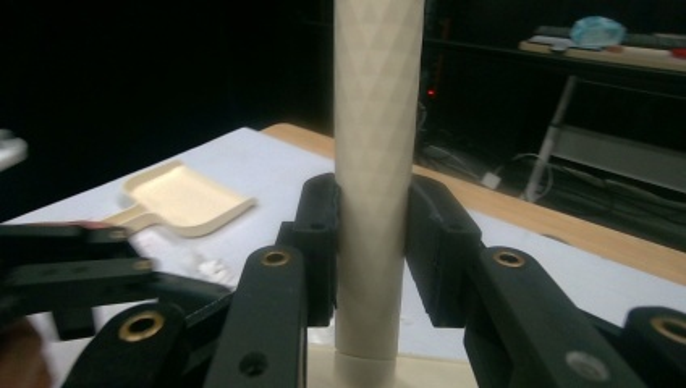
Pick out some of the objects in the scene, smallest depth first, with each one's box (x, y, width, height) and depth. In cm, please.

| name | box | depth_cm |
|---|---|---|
| beige plastic dustpan | [104, 160, 152, 78] | 47.9 |
| light blue plastic bag | [570, 16, 56, 31] | 103.4 |

